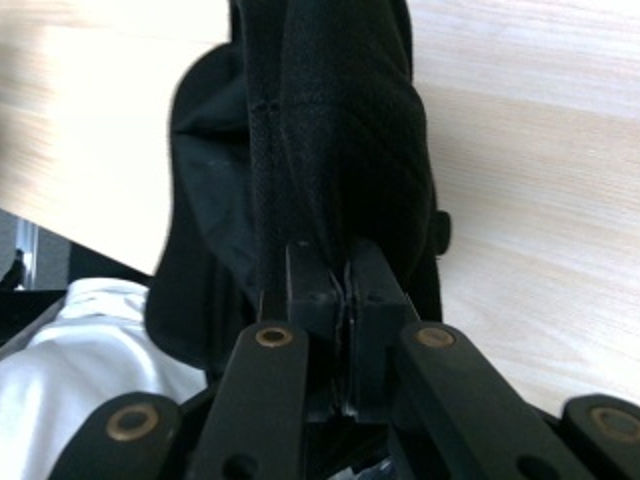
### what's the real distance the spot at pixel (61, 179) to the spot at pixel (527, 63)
It's about 39.7 centimetres.

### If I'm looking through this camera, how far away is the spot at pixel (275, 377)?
Depth: 6.3 centimetres.

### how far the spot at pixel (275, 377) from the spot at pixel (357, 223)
I get 6.4 centimetres.

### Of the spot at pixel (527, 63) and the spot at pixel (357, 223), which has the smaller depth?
The spot at pixel (357, 223) is nearer the lens.

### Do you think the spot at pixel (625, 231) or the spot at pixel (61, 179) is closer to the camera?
The nearer one is the spot at pixel (625, 231).

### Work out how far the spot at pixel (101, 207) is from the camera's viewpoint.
Around 38.7 centimetres.

